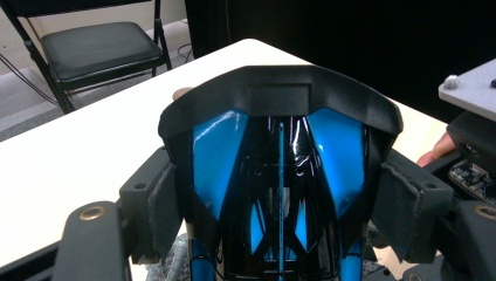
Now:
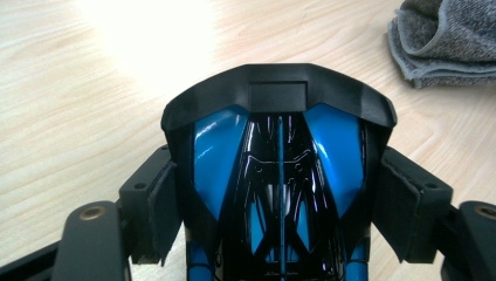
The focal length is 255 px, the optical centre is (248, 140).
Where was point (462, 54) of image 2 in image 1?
hidden
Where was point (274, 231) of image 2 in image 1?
moved
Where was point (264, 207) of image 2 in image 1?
moved
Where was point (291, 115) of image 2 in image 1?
moved
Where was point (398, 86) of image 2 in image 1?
hidden
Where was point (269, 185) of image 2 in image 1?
moved
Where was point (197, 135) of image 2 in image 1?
moved
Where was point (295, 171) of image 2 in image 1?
moved
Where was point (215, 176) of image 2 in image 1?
moved
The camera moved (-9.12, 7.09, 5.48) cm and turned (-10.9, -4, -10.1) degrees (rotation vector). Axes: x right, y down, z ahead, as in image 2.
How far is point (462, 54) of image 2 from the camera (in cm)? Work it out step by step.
In image 1: hidden, so can't triangulate
Estimated depth ~ 22.6 cm
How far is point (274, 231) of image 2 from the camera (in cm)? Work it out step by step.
In image 1: it moved, so can't triangulate
Estimated depth ~ 7.2 cm
